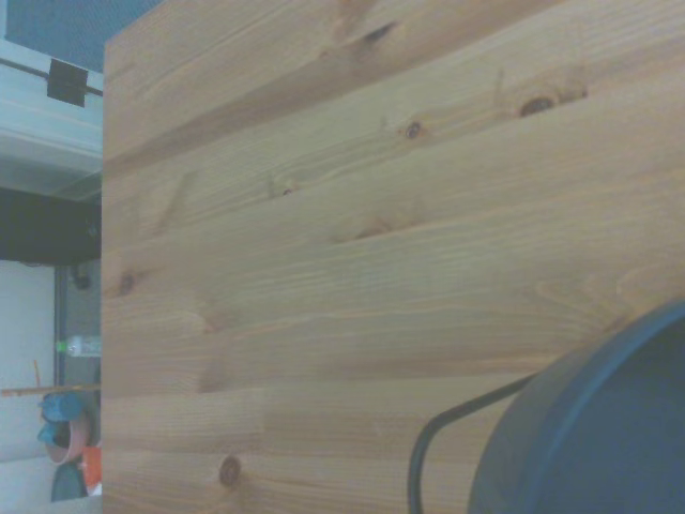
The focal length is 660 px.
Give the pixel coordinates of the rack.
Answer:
[435,423]

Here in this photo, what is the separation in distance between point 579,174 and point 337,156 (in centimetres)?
16.7

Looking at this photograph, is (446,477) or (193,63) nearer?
(446,477)

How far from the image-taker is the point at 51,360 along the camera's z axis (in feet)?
6.561

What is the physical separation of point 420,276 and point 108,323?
35.5 cm

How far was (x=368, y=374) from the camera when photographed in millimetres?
406

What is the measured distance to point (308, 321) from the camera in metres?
0.445

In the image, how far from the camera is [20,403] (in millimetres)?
1903

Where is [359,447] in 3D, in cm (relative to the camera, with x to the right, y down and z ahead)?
(1.1, 11.5, 40.6)

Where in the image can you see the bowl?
(600, 429)

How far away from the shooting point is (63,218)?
6.199 feet

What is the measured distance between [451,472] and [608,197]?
167 mm

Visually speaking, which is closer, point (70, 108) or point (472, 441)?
point (472, 441)

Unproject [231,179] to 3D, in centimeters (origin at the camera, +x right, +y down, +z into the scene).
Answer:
(-8.5, -6.4, 51.6)

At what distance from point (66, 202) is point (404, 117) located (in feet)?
5.575

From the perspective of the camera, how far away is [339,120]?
1.457 feet

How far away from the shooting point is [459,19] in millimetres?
387

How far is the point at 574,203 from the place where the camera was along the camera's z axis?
0.330 meters

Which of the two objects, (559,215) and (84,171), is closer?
(559,215)
